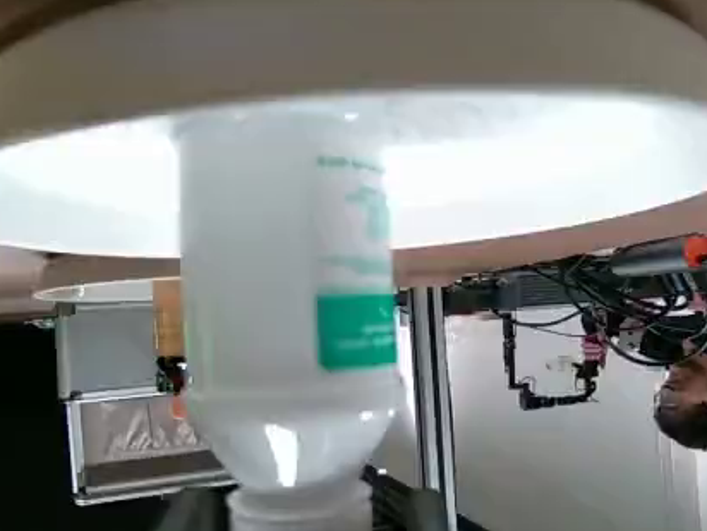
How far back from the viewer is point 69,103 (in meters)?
0.082

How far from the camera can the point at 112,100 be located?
8.0 centimetres

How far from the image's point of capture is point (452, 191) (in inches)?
8.37

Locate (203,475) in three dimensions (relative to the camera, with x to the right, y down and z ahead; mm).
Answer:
(-223, 312, 971)

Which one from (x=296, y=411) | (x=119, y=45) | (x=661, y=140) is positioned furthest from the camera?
(x=661, y=140)

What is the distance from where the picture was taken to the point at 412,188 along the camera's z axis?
0.689 ft

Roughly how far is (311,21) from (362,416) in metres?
0.072

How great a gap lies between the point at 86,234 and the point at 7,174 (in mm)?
51

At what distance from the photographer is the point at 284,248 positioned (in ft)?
0.398

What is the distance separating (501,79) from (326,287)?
54 mm

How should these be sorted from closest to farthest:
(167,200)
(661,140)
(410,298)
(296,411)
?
(296,411)
(661,140)
(167,200)
(410,298)

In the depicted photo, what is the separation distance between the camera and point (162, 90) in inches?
3.10

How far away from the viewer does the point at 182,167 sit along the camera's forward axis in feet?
0.447

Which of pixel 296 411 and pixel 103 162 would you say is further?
pixel 103 162

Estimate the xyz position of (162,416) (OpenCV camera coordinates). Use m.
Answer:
(-0.278, 0.220, 0.954)

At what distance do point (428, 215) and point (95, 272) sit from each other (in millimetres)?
191

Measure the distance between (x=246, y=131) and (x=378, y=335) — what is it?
45mm

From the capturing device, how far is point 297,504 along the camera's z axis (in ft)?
0.407

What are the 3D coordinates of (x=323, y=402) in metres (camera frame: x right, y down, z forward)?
(-0.005, 0.025, 0.119)

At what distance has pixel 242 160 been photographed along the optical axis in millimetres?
124

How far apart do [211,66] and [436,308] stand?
904 mm
